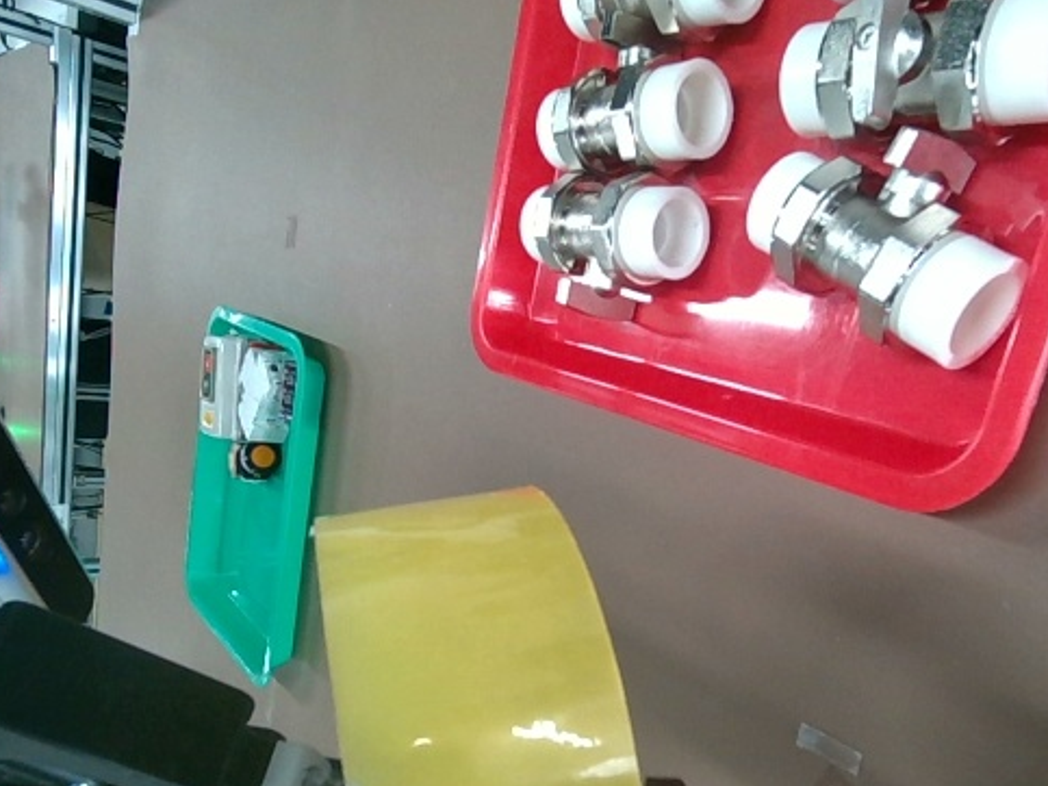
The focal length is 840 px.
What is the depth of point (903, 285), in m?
0.28
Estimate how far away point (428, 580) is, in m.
0.15
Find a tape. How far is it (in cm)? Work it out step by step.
Position in the image: (487, 741)
Edges: (347, 779), (632, 737)
Span in pixels = sqrt((632 - 347)**2 + (779 - 737)**2) = 288 px
Real span ~ 4.6 cm
Distance from the camera = focal length * real span / span in pixels = 840 * 4.6 / 288 = 13.4 cm
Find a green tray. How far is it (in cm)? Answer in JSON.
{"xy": [246, 539], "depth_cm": 87.2}
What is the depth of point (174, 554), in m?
1.08
